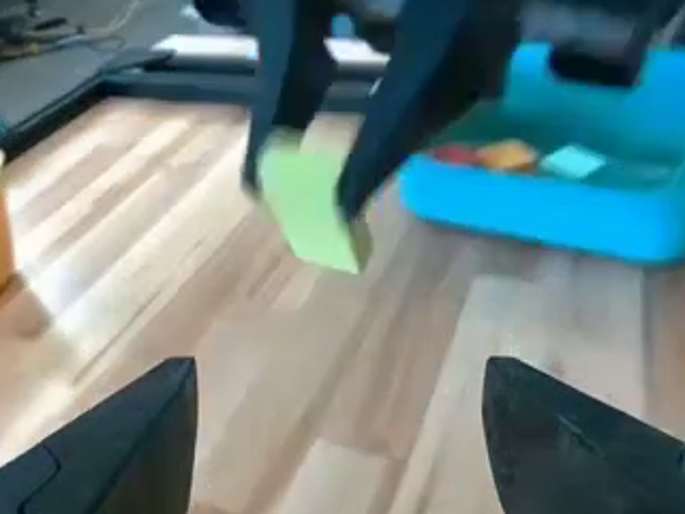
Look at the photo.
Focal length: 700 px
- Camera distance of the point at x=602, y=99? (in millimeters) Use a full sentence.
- The distance from the camera to the point at x=602, y=99 is 481mm.
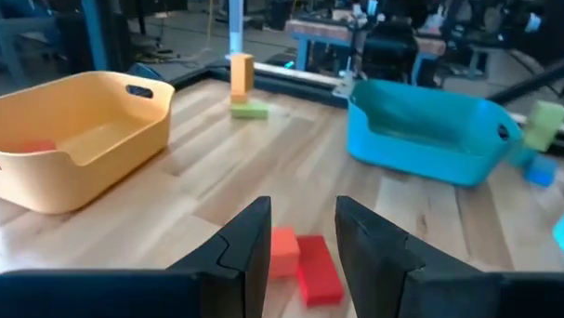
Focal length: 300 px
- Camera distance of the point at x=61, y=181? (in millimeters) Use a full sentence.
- The distance from the camera to the point at x=61, y=181 is 267mm.
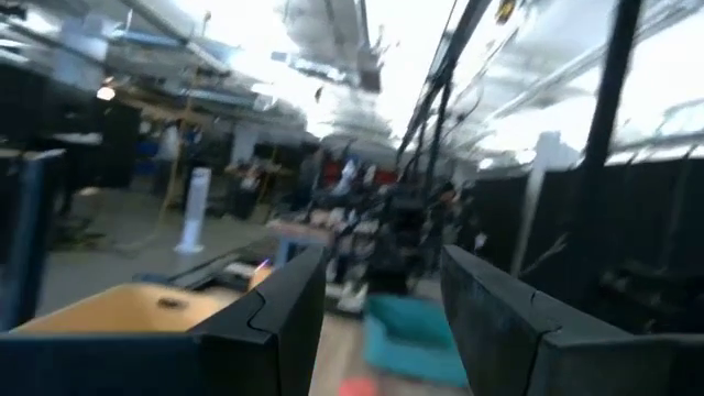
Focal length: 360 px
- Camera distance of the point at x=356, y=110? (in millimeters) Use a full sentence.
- The distance from the camera to the point at x=356, y=110 is 4757mm.
